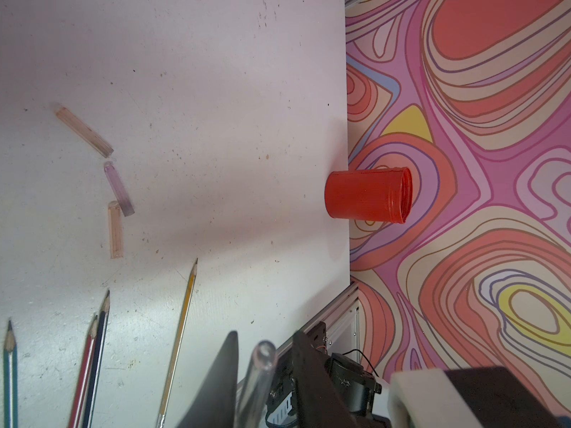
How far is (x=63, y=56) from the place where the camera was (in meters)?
0.185

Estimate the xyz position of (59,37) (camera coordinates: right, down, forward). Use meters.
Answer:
(-0.189, -0.138, 0.182)

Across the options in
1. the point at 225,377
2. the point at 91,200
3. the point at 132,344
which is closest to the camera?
the point at 225,377

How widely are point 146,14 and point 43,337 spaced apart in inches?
11.85

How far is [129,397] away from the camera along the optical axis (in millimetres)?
239

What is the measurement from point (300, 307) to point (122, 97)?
0.431 m

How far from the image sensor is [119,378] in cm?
23.0

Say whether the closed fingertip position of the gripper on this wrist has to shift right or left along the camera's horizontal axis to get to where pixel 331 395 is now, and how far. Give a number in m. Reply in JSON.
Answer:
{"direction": "right", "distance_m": 0.020}

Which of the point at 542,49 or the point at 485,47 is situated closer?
the point at 542,49

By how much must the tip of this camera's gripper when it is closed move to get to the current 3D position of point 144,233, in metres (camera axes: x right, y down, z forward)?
(-0.142, -0.030, 0.147)

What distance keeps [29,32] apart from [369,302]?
780 millimetres

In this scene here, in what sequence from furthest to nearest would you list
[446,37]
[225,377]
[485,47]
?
[446,37] > [485,47] > [225,377]

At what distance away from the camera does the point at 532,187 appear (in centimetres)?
48.3

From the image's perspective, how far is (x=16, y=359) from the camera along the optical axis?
0.171 metres

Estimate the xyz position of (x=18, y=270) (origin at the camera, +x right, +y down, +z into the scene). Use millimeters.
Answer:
(-208, 41, 170)

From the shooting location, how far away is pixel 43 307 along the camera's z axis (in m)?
0.182

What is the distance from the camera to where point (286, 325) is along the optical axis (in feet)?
1.477

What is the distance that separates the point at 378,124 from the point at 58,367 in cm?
70.2

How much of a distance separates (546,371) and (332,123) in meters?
0.618

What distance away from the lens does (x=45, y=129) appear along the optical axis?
0.178m

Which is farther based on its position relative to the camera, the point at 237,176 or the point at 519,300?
the point at 519,300

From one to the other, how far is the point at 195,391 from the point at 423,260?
550 millimetres

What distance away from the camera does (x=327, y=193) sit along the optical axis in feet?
1.777

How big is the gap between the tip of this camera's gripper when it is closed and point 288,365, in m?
0.412

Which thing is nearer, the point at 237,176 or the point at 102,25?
the point at 102,25

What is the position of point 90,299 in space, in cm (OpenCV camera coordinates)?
(-18.0, 7.4, 20.8)

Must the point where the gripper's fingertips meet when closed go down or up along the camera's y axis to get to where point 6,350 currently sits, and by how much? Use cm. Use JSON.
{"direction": "down", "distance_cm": 4.8}
